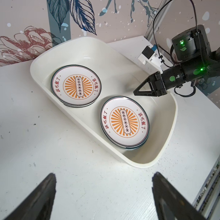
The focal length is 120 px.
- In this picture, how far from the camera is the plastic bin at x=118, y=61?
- Somewhere near 512 mm.
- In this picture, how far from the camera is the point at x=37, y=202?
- Somewhere near 67 mm.
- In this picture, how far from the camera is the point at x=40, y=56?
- Somewhere near 391 mm.
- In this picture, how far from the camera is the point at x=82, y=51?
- Somewhere near 513 mm.
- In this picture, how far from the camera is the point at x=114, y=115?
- Somewhere near 444 mm.
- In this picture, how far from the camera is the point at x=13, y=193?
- Somewhere near 281 mm.
